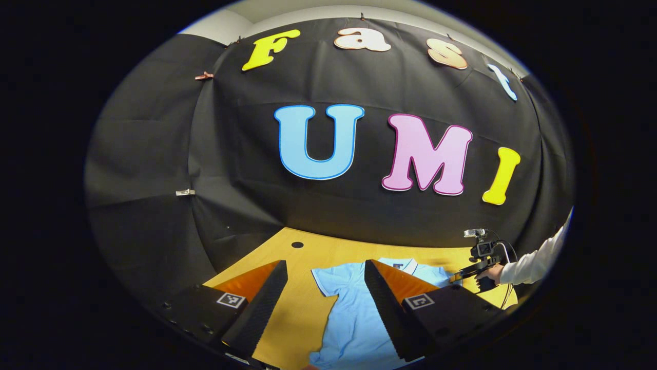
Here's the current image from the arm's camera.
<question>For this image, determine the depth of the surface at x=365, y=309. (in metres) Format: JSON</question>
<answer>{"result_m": 0.328}</answer>
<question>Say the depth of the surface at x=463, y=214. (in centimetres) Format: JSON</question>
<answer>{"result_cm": 52.3}</answer>
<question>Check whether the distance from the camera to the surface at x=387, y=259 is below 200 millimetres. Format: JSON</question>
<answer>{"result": false}</answer>
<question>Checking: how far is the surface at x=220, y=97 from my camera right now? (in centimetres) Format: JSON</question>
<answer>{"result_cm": 60.0}</answer>
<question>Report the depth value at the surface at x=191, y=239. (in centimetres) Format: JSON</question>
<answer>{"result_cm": 52.8}</answer>
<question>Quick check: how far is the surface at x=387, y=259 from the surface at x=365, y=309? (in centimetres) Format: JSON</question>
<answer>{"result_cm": 29.4}</answer>
